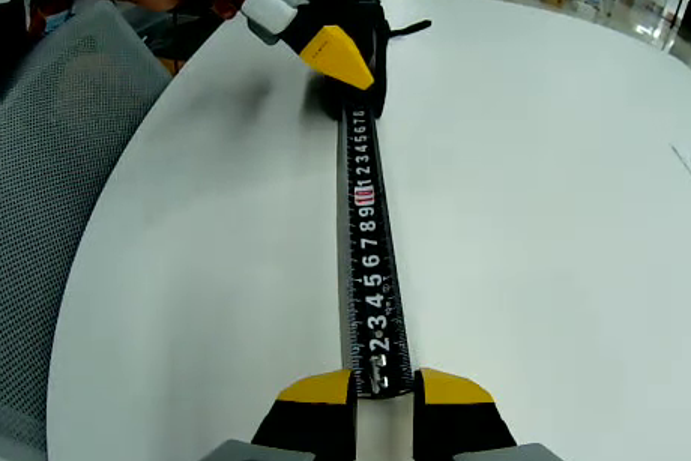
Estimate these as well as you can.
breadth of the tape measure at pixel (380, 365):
0.9in
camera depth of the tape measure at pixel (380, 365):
4.4in
